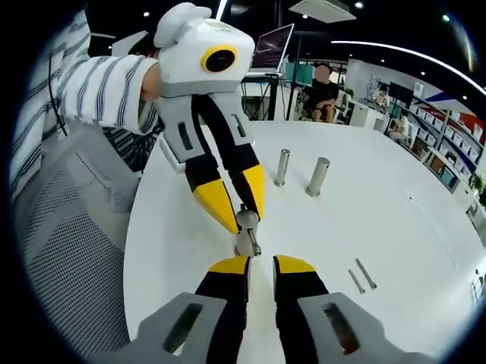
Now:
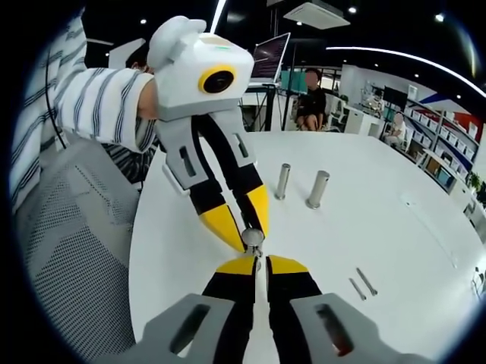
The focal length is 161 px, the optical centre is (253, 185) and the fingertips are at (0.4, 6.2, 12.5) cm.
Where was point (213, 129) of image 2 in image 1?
[213, 109]
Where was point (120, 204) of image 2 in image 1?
[121, 193]
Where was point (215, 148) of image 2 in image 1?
[213, 128]
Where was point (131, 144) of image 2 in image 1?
[134, 126]
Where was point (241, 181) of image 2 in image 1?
[237, 159]
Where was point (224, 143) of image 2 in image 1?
[222, 123]
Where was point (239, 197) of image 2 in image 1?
[235, 176]
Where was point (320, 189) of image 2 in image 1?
[321, 177]
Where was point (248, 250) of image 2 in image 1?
[242, 232]
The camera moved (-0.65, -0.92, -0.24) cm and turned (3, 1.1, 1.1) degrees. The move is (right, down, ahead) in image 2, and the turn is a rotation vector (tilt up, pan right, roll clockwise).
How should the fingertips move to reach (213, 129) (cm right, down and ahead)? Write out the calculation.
Match in image 1: (213, 109)
Lens distortion: small
Corrected for the turn = (213, 109) rotated by (-3, -1.1, -1.1) degrees = (209, 120)
Parallax in y = 120 - 129 = -9 px, too small to triangulate
Depth by eye ≈ 14.0 cm
Right of the camera ≈ -3.7 cm
Down from the camera ≈ -5.2 cm
Offset = (right, down, depth) - fingertips = (-3.7, -5.2, 14.0) - (0.4, 6.2, 12.5) = (-4.1, -11.4, 1.5) cm
Would the fingertips close on that exact spot? no
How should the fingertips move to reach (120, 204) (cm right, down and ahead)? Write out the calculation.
Match in image 1: (121, 193)
Lens distortion: too large to triangulate
Depth by eye ≈ 20.3 cm
Right of the camera ≈ -22.8 cm
Down from the camera ≈ 3.3 cm
Offset = (right, down, depth) - fingertips = (-22.8, 3.3, 20.3) - (0.4, 6.2, 12.5) = (-23.2, -2.9, 7.8) cm
Would the fingertips close on that exact spot? no
